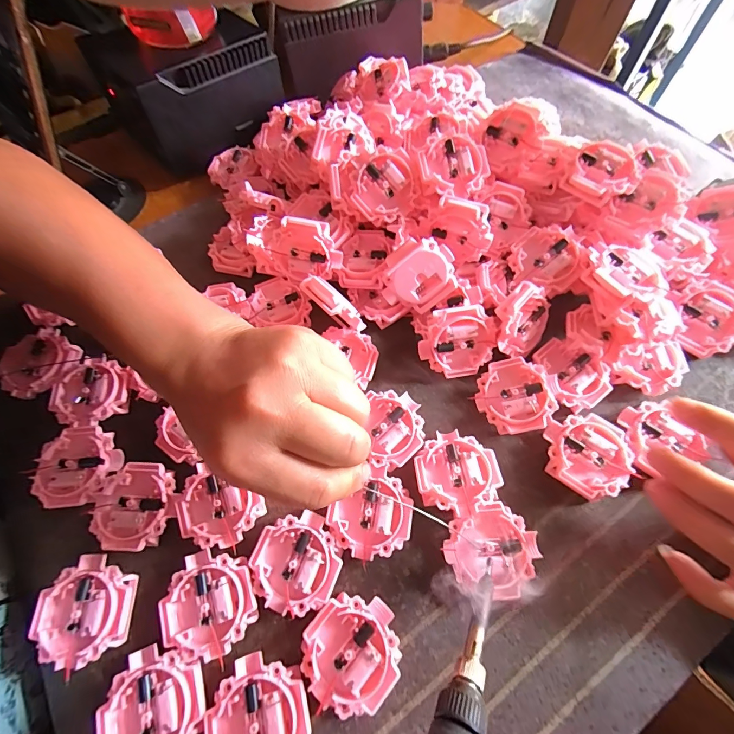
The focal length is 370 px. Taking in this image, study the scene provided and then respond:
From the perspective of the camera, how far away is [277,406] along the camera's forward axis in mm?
157

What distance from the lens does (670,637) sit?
0.696 feet

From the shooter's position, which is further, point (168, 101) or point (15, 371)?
point (168, 101)

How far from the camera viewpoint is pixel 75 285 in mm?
199

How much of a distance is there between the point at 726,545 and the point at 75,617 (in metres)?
0.348

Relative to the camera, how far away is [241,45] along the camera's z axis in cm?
33.6

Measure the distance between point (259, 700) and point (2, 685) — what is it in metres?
0.163

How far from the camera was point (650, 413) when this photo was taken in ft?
0.823

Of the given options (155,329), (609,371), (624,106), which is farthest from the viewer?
(624,106)

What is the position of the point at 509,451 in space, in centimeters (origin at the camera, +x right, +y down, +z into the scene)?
(9.9, 5.9, 25.8)

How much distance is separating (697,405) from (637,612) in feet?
0.415

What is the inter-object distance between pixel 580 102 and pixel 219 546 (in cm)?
54.4

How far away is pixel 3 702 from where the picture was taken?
0.216 metres

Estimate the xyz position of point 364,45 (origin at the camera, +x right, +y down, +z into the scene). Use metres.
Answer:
(-0.003, -0.333, 0.381)

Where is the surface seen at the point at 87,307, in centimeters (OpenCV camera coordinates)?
(-15.2, -3.3, 20.0)

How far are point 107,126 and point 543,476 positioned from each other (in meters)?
0.502

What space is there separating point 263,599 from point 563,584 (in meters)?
0.180

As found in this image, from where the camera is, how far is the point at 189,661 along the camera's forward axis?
0.203 m

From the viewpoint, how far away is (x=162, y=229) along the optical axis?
0.354 meters

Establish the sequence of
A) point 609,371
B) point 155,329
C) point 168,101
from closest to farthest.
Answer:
point 155,329
point 609,371
point 168,101

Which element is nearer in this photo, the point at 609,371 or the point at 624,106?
the point at 609,371

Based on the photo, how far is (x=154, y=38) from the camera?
32.0 cm

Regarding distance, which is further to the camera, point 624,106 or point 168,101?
point 624,106
